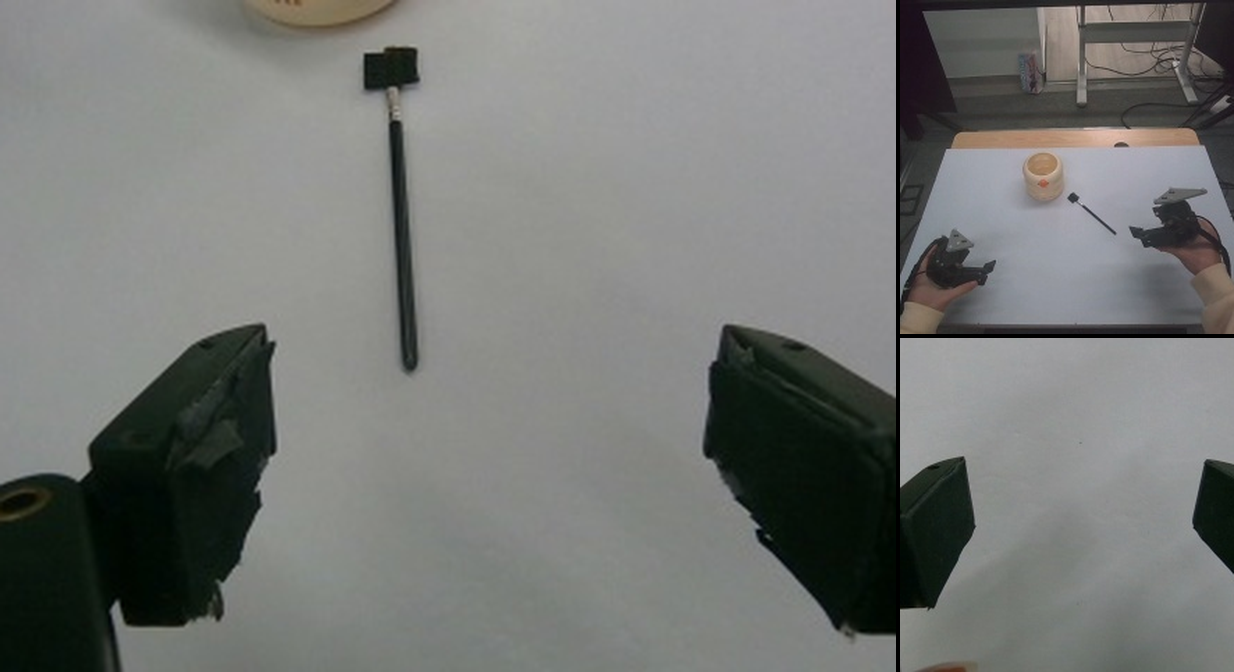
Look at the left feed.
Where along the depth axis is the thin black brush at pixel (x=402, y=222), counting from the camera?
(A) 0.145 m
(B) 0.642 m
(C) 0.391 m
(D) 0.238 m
D
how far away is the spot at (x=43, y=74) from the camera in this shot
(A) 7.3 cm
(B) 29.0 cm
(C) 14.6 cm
B
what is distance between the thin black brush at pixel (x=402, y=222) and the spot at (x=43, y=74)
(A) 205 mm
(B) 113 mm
A
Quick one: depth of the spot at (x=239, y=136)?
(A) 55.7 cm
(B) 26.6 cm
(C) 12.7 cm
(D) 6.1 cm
B
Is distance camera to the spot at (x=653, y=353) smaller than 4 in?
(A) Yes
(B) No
B
